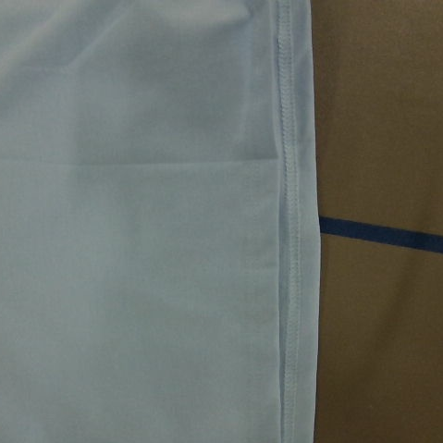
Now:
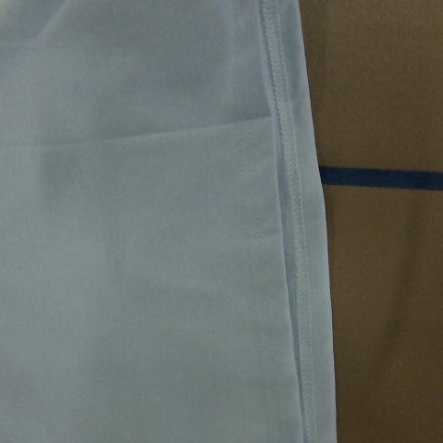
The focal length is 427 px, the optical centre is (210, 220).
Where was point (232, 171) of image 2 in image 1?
[237, 205]
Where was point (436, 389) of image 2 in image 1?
[409, 426]
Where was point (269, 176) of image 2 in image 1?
[271, 213]
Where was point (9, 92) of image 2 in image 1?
[39, 113]
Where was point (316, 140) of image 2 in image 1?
[318, 183]
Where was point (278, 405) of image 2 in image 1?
[261, 426]
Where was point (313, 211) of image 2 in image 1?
[308, 249]
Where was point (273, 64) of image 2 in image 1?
[284, 110]
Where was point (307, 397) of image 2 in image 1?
[288, 421]
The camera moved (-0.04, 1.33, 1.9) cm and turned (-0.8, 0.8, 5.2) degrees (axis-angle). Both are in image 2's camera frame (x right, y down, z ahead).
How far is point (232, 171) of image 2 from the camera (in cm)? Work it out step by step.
In image 1: (237, 205)
Lens distortion: small
With the camera's turn undone = (237, 205) rotated by (0.8, -0.8, -5.2) degrees = (229, 197)
Shift in y = 197 - 171 = 26 px
Pixels from centre = 197 - 220 = -23 px
Depth = (focal length * move down - pixels from centre * move ahead) / shift = (427 * 1.33 - (-23) * 1.9) / 26 = (567.91 - (-43.7)) / 26 = 611.61 / 26 = 23.5 cm
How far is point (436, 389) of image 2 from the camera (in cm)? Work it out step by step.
In image 1: (409, 426)
Lens distortion: small
With the camera's turn undone = (409, 426) rotated by (0.8, -0.8, -5.2) degrees = (418, 399)
Shift in x = 418 - 436 = -18 px
Pixels from centre = 418 - 210 = 208 px
Depth = (focal length * move right - pixels from centre * move ahead) / shift = (427 * (-0.04) - 208 * 1.9) / (-18) = (-17.08 - 395.2) / (-18) = -412.28 / (-18) = 22.9 cm
